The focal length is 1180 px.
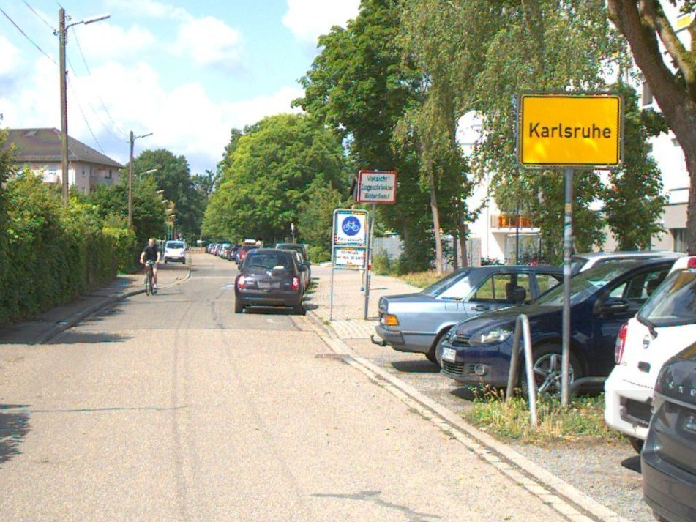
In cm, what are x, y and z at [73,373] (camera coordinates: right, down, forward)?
(-335, 132, 1423)

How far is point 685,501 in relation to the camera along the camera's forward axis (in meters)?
5.34

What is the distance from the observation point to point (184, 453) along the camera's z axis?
8.98 metres

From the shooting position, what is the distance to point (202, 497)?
7330mm

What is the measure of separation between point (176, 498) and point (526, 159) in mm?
4876

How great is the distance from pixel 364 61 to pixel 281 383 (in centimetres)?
3497

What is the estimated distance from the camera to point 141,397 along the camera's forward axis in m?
12.2

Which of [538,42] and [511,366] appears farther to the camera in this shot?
[538,42]

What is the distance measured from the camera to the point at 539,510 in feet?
24.3

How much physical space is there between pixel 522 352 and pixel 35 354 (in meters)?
7.65

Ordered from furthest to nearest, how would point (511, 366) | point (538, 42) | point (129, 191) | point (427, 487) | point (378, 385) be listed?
point (129, 191)
point (538, 42)
point (378, 385)
point (511, 366)
point (427, 487)

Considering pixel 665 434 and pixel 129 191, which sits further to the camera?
pixel 129 191

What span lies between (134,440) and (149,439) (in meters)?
0.13

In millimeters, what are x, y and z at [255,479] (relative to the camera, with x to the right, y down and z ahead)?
(-628, 1413, 8025)

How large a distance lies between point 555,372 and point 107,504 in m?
6.42

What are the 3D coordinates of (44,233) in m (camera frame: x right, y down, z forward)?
(-6.35, -0.53, 24.28)

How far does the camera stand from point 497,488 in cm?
804

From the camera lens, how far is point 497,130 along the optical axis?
26.5 metres

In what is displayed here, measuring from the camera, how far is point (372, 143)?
52.0 m

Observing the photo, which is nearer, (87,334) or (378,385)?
(378,385)

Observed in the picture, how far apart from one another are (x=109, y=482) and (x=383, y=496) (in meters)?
1.81

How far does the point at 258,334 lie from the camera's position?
2103cm

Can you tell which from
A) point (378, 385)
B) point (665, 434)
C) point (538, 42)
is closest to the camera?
point (665, 434)
